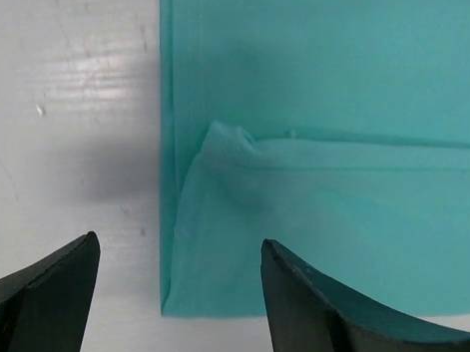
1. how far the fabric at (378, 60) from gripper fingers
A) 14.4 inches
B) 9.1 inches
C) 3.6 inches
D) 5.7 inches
D) 5.7 inches
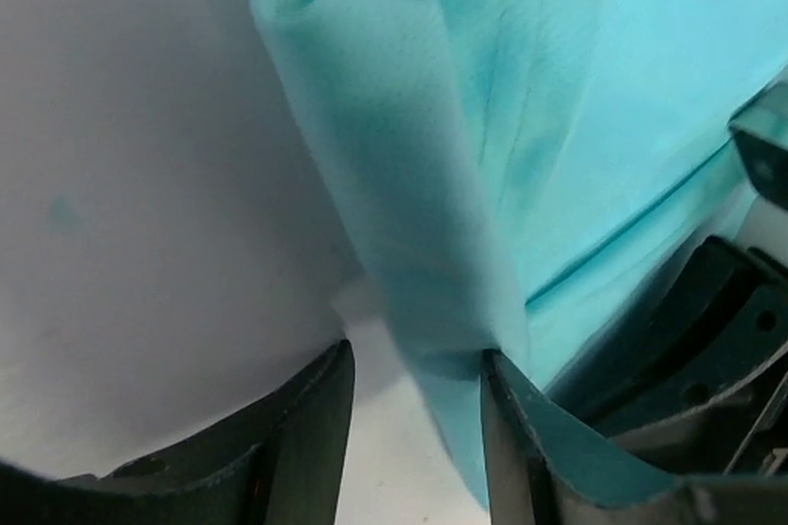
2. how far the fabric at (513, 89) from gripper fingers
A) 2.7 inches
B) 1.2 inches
A) 2.7 inches
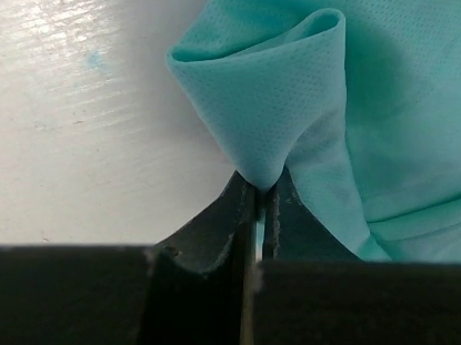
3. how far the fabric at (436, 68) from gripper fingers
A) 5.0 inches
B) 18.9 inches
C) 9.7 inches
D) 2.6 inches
D) 2.6 inches
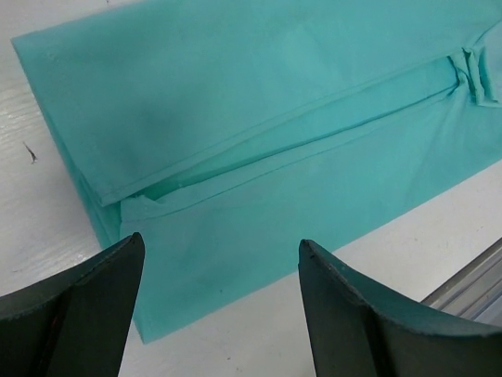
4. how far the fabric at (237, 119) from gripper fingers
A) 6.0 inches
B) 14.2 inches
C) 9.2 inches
A) 6.0 inches
